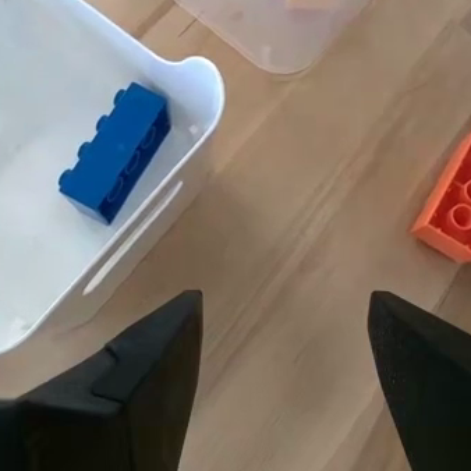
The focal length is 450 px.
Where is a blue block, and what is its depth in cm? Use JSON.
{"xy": [114, 151], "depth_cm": 21.1}
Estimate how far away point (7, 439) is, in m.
0.035
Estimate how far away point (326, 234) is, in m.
0.243
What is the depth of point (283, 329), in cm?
23.1
